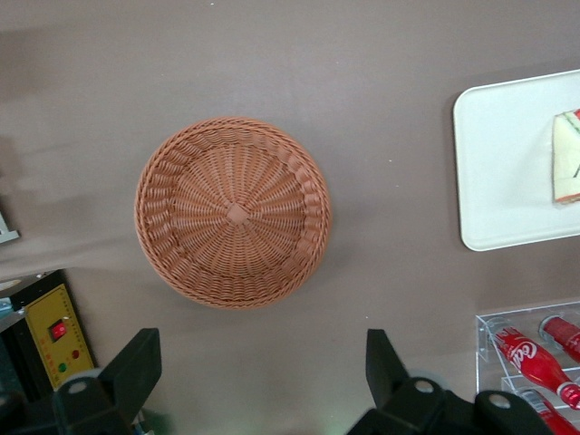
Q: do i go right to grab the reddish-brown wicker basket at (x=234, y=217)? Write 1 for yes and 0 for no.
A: 0
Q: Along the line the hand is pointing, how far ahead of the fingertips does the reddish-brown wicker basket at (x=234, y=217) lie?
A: around 16.1 in
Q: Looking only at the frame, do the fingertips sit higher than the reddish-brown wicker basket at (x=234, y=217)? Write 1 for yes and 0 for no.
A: 0
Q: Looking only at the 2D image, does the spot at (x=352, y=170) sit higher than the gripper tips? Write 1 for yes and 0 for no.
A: 1
